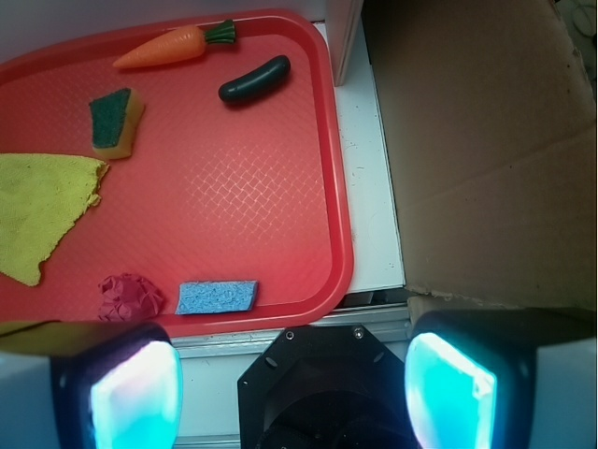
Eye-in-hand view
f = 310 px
- Give me the depth of the blue sponge @ 216,296. Roughly is fine. Don't use digits.
- twenty-eight centimetres
- Work out how far the red tray @ 281,224 is from the yellow cloth @ 42,210. Roughly is fine. Don't use digits.
- twenty-five centimetres
- How far away from the viewer does pixel 41,185 sit? Roughly is fine. Don't use digits.
- thirty-one centimetres
